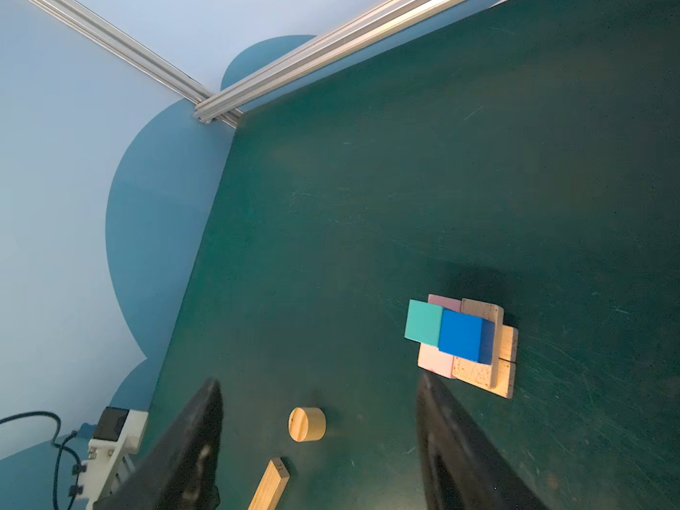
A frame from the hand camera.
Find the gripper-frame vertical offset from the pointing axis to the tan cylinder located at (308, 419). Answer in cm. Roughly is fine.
Shift 26 cm down.
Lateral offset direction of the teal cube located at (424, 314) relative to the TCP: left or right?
That's right.
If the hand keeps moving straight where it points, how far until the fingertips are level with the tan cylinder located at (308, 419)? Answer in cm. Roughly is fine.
16 cm from the fingertips.
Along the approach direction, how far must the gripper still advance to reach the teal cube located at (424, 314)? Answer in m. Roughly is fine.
Estimated 0.14 m.
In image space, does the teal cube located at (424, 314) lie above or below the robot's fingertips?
The teal cube located at (424, 314) appears above the robot's fingertips in the photo.
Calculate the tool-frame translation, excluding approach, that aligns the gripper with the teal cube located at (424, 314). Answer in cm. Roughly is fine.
Go 10 cm right and 11 cm down.
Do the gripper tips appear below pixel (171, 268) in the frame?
Yes.
